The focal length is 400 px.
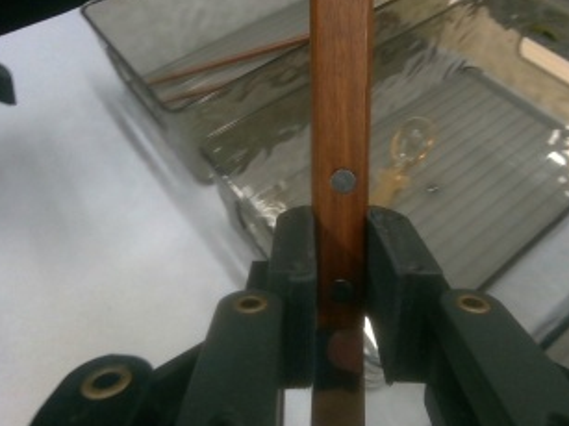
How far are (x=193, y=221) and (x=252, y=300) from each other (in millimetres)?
231

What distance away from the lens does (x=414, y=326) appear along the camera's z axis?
0.231 ft

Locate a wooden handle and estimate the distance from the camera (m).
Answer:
[341,128], 0.083 m

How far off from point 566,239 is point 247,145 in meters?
0.22

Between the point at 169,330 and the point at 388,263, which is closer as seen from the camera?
the point at 388,263

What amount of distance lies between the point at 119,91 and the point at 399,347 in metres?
0.37

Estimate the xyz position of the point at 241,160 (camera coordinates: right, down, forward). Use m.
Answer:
(-0.027, -0.034, 0.258)

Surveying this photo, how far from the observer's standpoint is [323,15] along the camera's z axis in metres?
0.08

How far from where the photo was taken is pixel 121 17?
33.1cm

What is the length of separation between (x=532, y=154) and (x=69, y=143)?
36.9cm

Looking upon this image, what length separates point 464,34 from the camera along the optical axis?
317 millimetres

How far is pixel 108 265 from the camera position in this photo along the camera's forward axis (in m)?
0.28

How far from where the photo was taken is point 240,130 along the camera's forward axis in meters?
0.24

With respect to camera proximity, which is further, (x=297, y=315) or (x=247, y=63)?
(x=247, y=63)

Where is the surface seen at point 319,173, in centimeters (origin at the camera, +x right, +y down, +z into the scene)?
(0.8, -0.8, 8.5)

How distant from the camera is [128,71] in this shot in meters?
0.27

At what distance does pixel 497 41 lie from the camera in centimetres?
31.9
